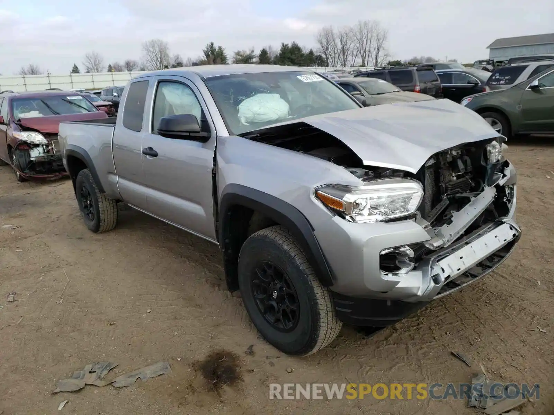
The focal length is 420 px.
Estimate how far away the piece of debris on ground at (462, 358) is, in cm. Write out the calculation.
Endpoints: (451, 351), (471, 365)
Physical span ≈ 16.0 cm
Apparent span = √((471 − 451)² + (365 − 351)²) = 24 px
Depth = focal length × physical span ÷ apparent span = 420 × 16.0 ÷ 24 = 280.0 cm
